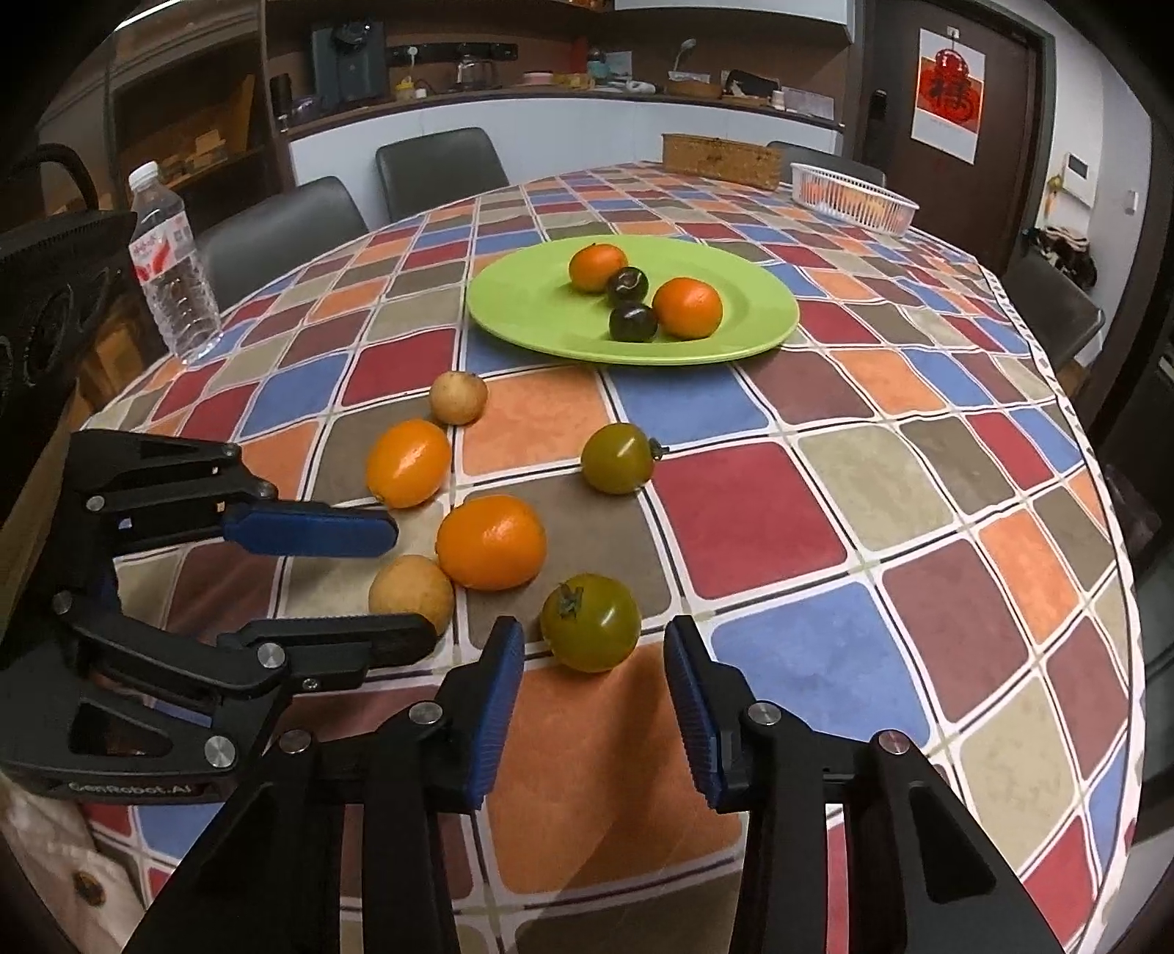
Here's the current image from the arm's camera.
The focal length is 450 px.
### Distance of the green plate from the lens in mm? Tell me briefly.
The depth is 278 mm.

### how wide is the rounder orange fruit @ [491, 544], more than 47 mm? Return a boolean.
False

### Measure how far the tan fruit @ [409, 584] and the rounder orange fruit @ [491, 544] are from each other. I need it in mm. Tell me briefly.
My estimate is 28 mm.

